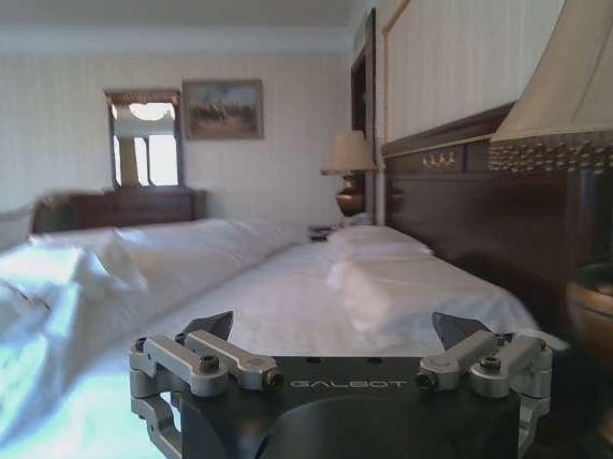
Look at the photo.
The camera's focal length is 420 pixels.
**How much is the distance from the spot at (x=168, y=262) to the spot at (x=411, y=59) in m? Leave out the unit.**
1.68

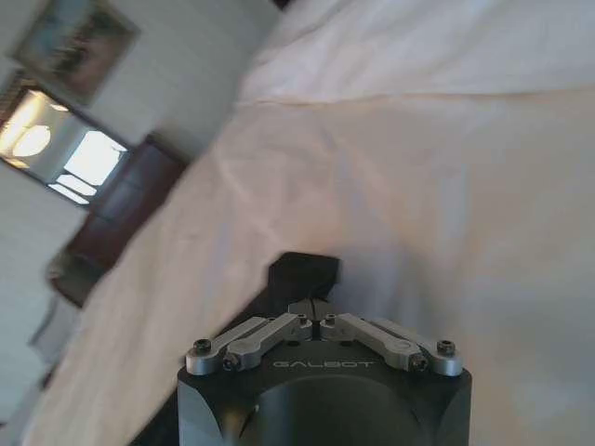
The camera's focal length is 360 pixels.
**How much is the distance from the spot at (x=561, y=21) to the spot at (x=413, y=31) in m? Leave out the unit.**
0.16

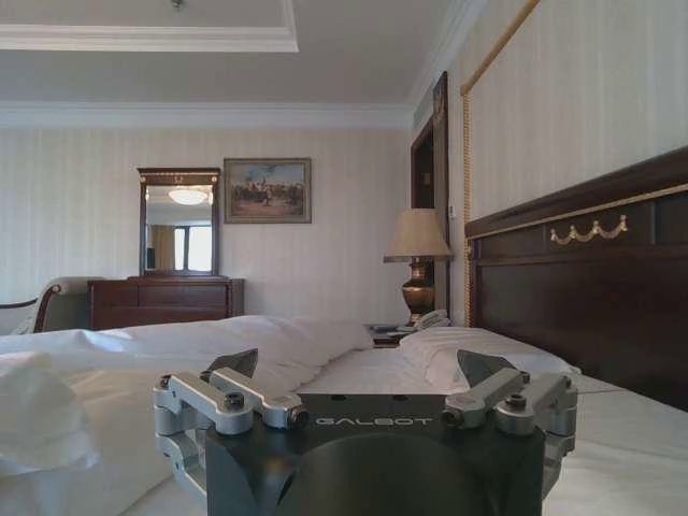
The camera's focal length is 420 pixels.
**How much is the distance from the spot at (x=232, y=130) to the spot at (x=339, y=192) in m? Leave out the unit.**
1.12

